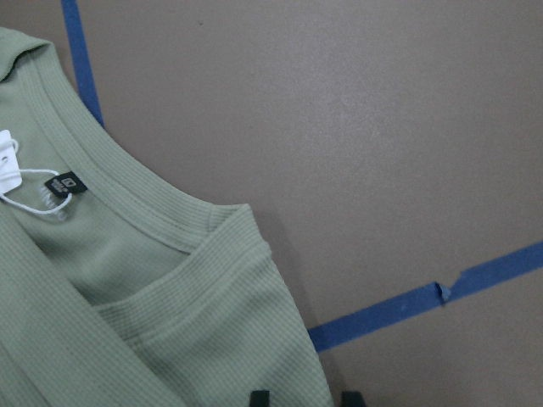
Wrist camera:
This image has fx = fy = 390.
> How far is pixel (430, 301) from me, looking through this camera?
162 millimeters
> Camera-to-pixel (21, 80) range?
229 millimeters
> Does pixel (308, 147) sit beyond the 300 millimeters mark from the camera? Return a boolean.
False
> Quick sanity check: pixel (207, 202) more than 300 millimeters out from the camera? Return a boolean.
False
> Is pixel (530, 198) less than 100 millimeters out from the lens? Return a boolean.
False
